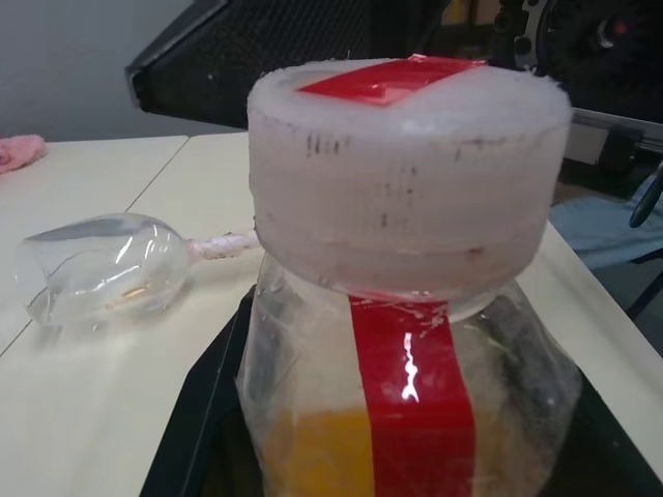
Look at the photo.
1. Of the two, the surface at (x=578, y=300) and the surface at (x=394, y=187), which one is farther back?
the surface at (x=578, y=300)
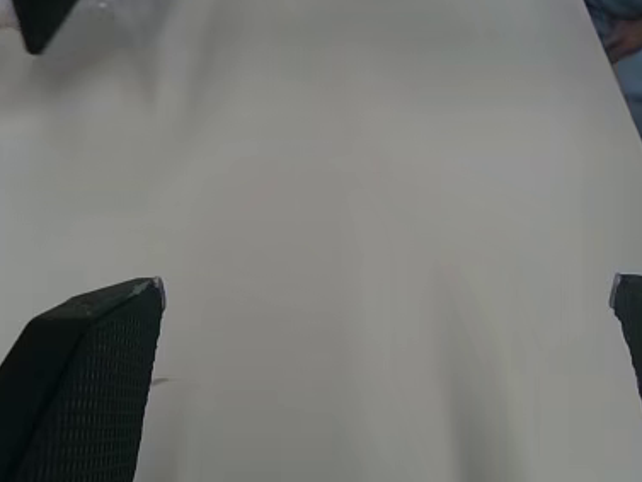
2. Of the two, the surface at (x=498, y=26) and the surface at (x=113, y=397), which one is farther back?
the surface at (x=498, y=26)
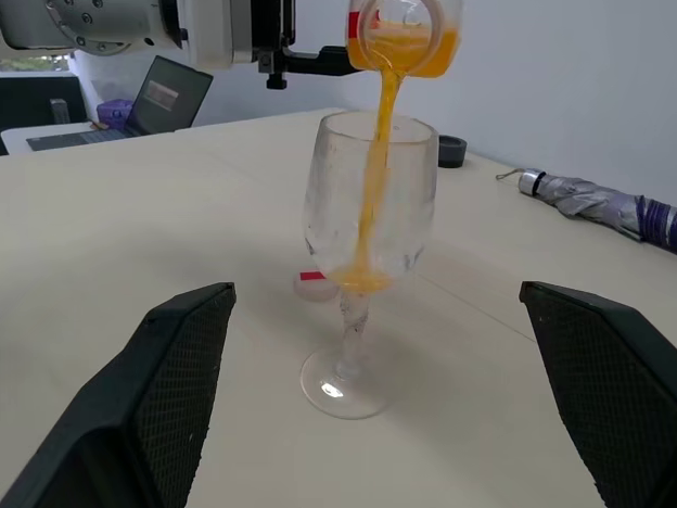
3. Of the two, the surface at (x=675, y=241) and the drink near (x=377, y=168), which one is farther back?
the surface at (x=675, y=241)
